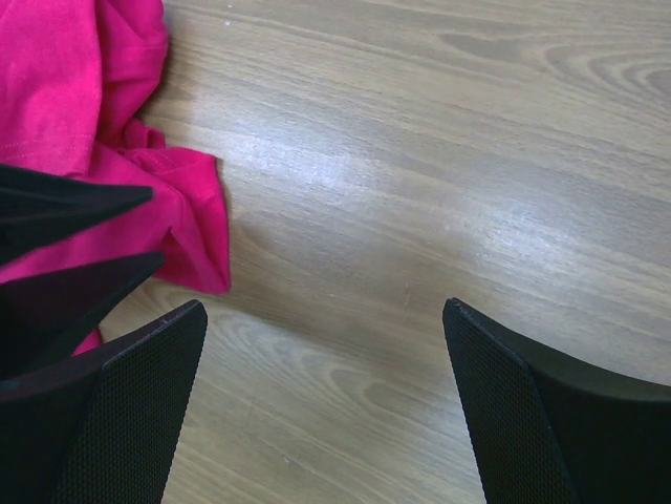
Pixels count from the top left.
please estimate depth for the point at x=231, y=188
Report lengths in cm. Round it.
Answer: 27
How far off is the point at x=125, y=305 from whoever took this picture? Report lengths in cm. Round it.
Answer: 30
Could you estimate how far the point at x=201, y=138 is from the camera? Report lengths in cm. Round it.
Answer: 28
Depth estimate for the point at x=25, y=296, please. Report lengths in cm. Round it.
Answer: 20
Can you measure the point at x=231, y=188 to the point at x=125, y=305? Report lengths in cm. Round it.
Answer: 12
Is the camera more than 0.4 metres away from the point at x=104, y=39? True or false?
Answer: False
